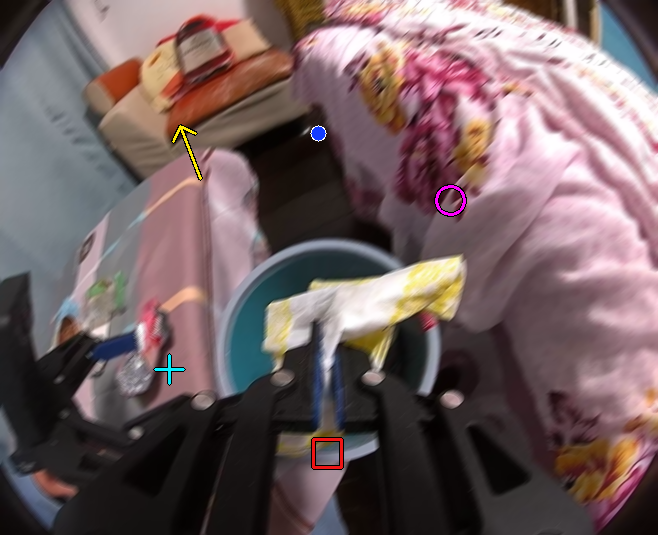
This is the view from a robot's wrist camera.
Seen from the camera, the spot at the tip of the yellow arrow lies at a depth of 84.7cm.
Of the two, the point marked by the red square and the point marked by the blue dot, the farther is the point marked by the blue dot.
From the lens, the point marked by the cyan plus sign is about 20.5cm away.
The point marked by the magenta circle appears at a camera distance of 17.5cm.
